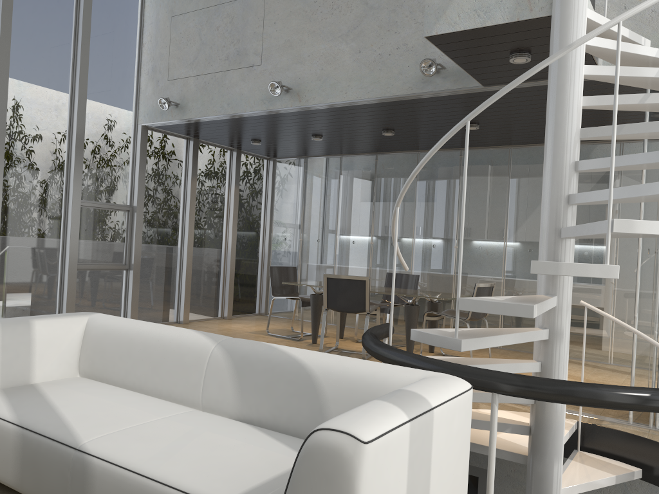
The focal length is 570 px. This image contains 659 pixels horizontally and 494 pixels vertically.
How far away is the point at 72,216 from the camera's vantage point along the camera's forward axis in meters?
6.71

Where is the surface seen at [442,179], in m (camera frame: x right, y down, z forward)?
(1.60, -0.96, 8.08)

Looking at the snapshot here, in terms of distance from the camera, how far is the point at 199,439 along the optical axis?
235 cm

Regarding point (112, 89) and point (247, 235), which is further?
point (247, 235)

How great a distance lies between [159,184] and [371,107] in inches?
137

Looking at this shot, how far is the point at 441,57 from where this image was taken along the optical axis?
5205mm

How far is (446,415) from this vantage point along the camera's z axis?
2.03 m

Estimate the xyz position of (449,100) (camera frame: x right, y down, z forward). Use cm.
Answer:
(115, -141, 548)

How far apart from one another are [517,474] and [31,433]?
4.58 metres

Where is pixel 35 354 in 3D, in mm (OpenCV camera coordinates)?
(-1634, 596, 3174)

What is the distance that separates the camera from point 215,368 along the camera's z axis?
2801mm

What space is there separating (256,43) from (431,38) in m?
3.03

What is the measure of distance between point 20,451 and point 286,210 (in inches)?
289

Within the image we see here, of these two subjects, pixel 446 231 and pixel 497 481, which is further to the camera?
pixel 446 231

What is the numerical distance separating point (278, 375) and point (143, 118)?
19.0ft

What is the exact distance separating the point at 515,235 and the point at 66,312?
18.6 ft

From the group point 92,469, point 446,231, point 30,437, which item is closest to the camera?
point 92,469

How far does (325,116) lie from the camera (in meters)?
6.46

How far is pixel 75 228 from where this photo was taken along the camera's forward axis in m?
6.75

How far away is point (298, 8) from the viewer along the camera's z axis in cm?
612

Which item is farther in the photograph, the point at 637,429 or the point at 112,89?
the point at 112,89

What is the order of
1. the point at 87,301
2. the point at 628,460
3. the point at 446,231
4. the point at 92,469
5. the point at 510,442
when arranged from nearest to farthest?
the point at 92,469
the point at 510,442
the point at 628,460
the point at 87,301
the point at 446,231

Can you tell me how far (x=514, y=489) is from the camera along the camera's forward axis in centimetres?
552
